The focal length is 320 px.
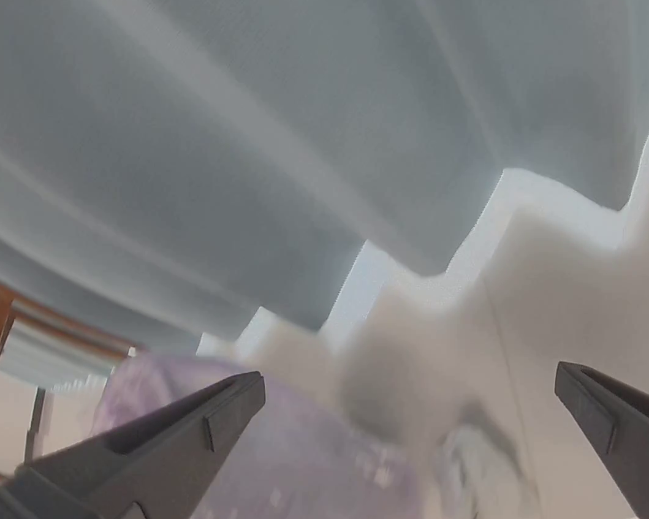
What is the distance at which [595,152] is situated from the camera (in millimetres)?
179

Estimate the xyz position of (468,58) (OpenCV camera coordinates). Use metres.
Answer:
(0.105, -0.157, 0.199)

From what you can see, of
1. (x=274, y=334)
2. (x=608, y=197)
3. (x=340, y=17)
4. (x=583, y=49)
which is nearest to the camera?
(x=583, y=49)

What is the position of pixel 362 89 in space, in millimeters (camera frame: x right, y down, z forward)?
(21, -113, 194)

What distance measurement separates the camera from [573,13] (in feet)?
0.33

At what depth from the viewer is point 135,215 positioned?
0.27 metres

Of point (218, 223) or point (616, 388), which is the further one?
point (218, 223)

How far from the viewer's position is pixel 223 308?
0.52 metres

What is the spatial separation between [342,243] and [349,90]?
237 millimetres

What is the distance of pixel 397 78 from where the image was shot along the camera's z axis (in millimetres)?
200

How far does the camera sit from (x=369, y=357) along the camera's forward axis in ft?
1.28

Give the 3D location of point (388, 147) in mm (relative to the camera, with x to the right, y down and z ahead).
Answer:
(45, -83, 225)

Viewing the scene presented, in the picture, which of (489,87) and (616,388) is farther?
(489,87)

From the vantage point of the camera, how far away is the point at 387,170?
9.23 inches

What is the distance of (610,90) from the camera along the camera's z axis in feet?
0.39

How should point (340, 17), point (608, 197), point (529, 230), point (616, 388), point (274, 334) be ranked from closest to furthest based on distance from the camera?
point (616, 388) → point (340, 17) → point (608, 197) → point (529, 230) → point (274, 334)

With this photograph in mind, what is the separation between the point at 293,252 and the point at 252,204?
0.250ft

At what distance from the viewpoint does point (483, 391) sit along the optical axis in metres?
0.28

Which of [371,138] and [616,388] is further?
[371,138]

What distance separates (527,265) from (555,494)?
9.11 inches

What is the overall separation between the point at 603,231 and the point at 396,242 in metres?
0.22

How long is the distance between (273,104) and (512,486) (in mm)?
314
